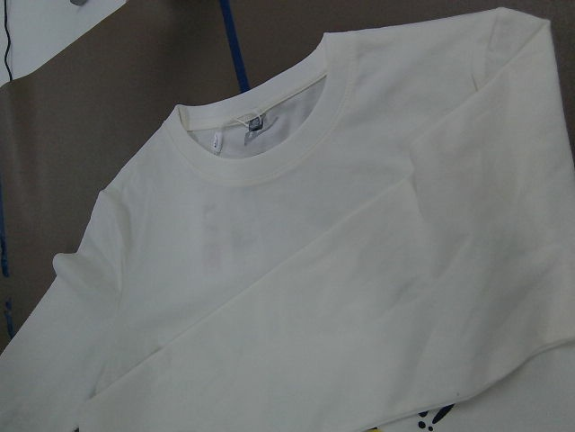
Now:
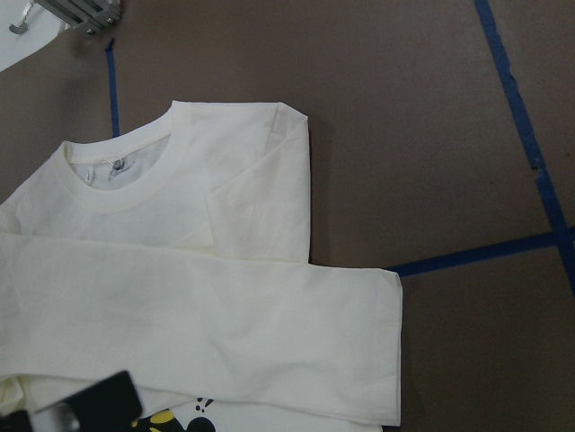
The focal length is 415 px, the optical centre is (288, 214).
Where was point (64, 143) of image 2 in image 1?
[177, 108]
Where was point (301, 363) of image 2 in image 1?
out of view
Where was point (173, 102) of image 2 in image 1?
[325, 34]
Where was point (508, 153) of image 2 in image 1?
out of view
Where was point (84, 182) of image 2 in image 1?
[209, 151]
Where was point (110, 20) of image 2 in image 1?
out of view
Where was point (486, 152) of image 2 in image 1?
out of view
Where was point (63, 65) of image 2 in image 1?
[160, 15]
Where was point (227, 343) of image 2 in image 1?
[465, 340]
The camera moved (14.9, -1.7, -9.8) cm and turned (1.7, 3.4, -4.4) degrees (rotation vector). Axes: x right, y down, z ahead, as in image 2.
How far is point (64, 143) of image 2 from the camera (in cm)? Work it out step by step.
Match in image 1: (177, 108)
Lens distortion: small
With the camera's turn undone = (177, 108) rotated by (-1.7, -3.4, 4.4) degrees = (159, 110)
Disparity in x = 159 − 64 = 95 px
Pixels from centre = 159 − 288 = -129 px
Depth = (focal length × move right − pixels from centre × move ahead) / disparity = (415 × 14.9 − (-129) × (-9.8)) / 95 = (6183.5 − 1264.2) / 95 = 4919.3 / 95 = 51.8 cm
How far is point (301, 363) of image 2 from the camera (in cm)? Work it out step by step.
Match in image 1: out of view, so can't triangulate
Estimated depth ≈ 35.0 cm
